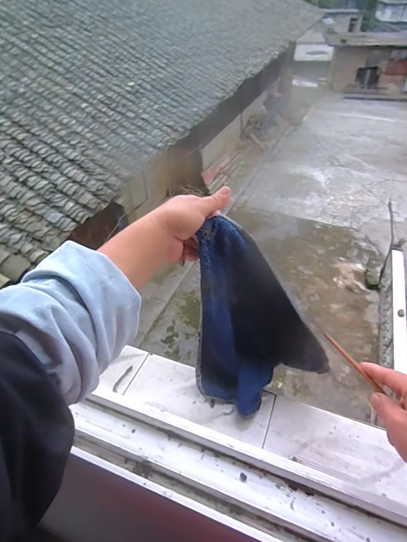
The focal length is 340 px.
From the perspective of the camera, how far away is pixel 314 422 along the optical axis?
45.0cm

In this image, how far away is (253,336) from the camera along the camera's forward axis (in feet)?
1.49

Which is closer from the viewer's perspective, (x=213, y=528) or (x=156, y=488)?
(x=156, y=488)

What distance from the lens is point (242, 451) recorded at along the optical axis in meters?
0.38

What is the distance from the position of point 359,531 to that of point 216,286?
29.4 centimetres

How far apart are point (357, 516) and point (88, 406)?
13.07 inches

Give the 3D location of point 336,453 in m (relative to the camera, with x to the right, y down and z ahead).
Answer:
(0.162, 0.222, 0.418)

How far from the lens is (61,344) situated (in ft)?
0.88

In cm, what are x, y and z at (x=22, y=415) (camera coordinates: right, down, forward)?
(-11.9, 9.5, 22.4)

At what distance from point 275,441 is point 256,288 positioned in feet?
0.63

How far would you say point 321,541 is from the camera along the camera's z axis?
324 mm

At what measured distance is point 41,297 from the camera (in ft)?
0.88

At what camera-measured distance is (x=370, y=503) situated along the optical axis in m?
0.35

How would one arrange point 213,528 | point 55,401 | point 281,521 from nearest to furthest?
point 55,401 → point 281,521 → point 213,528

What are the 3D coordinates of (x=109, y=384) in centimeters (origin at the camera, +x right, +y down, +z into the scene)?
(-13.3, 16.2, 48.6)

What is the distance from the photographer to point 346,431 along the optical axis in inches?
17.27

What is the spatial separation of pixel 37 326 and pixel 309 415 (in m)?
0.37

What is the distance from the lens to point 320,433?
437 millimetres

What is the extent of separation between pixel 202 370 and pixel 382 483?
24.5cm

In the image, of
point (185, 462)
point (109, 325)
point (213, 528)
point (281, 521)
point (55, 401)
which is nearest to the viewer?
point (55, 401)

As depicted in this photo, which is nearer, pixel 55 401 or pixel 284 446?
pixel 55 401

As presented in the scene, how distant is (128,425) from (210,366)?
12.9 centimetres
